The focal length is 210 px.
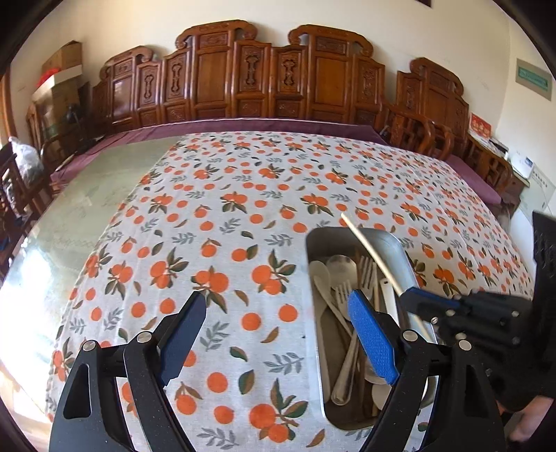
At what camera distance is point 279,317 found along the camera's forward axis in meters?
0.220

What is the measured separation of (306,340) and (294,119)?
3.861ft

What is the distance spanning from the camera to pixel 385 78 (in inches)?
37.91

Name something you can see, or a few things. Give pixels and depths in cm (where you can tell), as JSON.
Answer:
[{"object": "pale chopstick", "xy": [368, 250]}, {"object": "tablecloth", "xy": [226, 215], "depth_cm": 33.0}, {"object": "bare glass strip", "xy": [87, 208]}, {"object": "grey metal tray", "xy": [394, 240], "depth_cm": 23.7}]

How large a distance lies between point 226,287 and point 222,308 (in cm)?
2.7

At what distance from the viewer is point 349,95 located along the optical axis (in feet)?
3.354

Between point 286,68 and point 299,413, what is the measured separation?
1.398 meters

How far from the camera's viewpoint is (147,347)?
64 millimetres

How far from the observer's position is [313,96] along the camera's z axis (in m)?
1.046

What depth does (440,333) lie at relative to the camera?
107 mm

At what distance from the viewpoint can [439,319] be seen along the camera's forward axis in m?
0.117

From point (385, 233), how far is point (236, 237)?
20.0cm

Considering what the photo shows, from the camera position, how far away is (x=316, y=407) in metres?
0.152

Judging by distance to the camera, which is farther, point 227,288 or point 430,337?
point 227,288

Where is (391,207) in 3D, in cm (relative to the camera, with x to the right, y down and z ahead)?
(22.1, -5.8, 37.3)

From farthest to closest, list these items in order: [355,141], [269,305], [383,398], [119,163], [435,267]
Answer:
[355,141], [119,163], [435,267], [269,305], [383,398]

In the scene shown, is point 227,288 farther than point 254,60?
No

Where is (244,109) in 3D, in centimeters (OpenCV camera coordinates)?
(-20.0, -75.5, 109.9)
